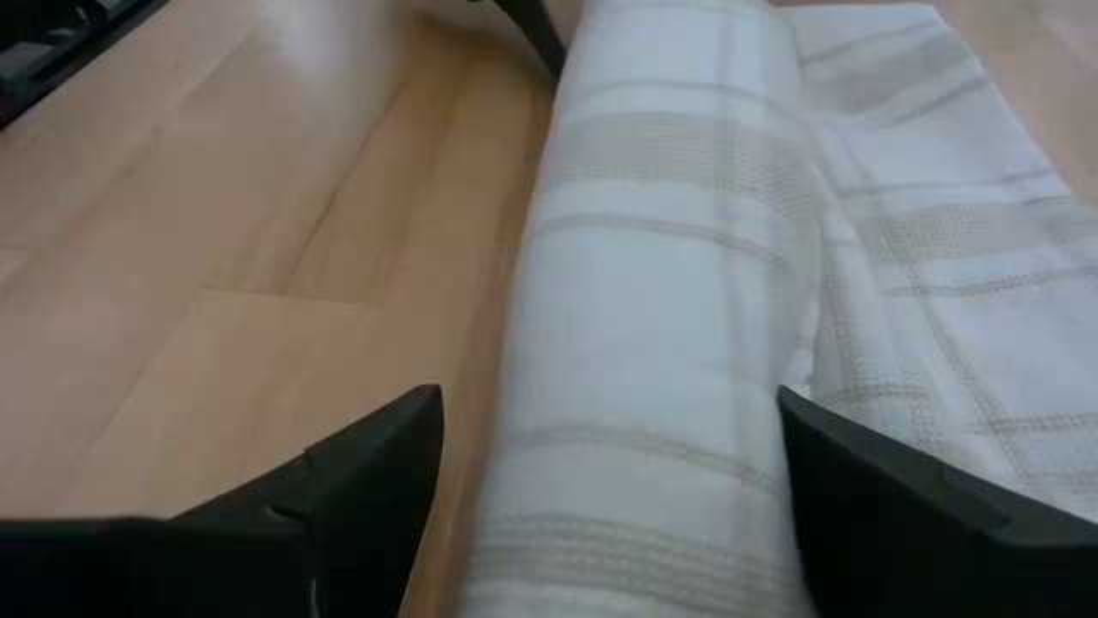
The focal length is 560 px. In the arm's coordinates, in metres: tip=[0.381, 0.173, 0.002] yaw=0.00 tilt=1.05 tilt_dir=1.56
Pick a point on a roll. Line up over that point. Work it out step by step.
Roll: pixel (668, 309)
Where the gripper would land: (607, 407)
Gap right in the picture ≈ 0.011 m
Gap up in the picture ≈ 0.013 m
Picture right, in the arm's axes = (cos(yaw), sin(yaw)) = (cos(0.00), sin(0.00)) = (1.000, 0.000)
Picture up, in the arm's axes = (-sin(yaw), cos(yaw)) = (0.000, 1.000)
Move = gap right × picture right + gap up × picture up = 0.011 × (1.000, 0.000) + 0.013 × (0.000, 1.000) = (0.011, 0.013) m
Target = tip + move = (0.381, 0.173) + (0.011, 0.013) = (0.392, 0.186) m
Distance to move = √(0.011² + 0.013²) = 0.017 m
Lined up to begin with (within 0.02 m)? 0.017 < 0.02, so yes
